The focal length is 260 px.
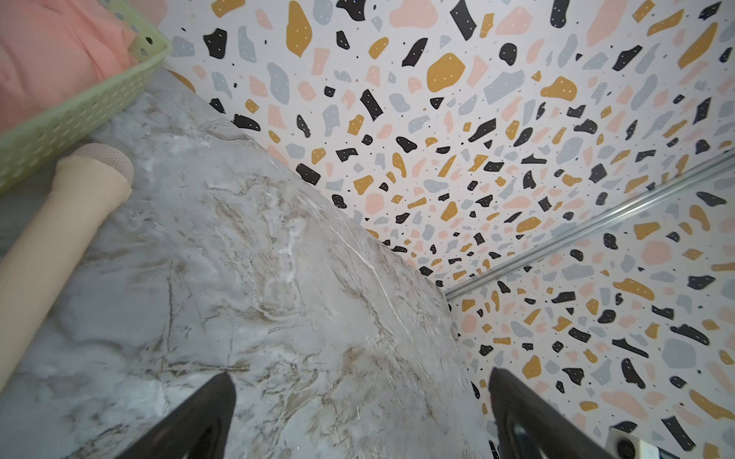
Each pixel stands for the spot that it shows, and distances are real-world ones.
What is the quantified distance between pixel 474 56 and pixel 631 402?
0.77 meters

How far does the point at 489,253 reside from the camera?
0.82m

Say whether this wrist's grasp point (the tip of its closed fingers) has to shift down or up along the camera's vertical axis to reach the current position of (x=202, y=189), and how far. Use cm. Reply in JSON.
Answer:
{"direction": "up", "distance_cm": 11.5}

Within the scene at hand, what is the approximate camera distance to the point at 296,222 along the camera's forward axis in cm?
46.7

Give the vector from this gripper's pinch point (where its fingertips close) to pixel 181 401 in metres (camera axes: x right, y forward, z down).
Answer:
(-0.160, 0.135, 0.082)

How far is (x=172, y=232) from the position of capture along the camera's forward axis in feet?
0.95

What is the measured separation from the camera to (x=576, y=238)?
75.9 centimetres

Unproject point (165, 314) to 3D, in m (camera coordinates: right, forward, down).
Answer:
(-0.191, 0.250, 0.067)

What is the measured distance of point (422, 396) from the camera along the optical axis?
0.51 meters

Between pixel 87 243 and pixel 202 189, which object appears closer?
pixel 87 243

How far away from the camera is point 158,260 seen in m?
0.27

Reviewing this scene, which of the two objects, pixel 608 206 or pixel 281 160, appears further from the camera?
pixel 608 206

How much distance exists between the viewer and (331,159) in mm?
556

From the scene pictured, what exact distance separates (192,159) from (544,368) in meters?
0.91

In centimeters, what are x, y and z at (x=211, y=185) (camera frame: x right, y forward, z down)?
(-21.2, 36.2, -7.2)

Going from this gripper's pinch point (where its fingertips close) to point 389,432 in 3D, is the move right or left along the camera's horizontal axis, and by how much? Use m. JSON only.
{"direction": "right", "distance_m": 0.042}

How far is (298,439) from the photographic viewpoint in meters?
0.29

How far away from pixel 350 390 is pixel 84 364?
0.29m

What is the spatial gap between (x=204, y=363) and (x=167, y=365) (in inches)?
1.26

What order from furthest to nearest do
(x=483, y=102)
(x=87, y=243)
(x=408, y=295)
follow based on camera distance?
(x=408, y=295)
(x=483, y=102)
(x=87, y=243)

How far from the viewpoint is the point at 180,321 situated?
257mm

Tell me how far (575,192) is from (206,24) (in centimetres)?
85.9

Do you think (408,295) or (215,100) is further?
(408,295)

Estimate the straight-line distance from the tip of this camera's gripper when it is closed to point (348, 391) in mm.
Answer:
321

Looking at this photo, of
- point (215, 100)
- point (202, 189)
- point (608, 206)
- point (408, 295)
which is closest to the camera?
point (202, 189)

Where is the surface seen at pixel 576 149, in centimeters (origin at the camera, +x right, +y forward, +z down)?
(48.6, 58.5, -19.4)

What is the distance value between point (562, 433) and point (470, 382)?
0.78 meters
